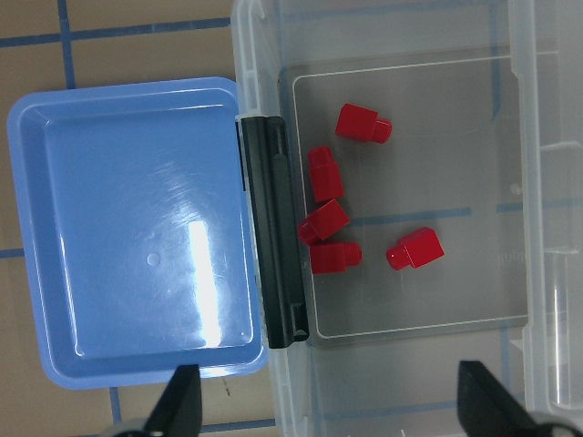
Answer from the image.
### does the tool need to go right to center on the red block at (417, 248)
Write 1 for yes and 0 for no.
1

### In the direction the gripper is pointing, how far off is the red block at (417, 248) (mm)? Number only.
307

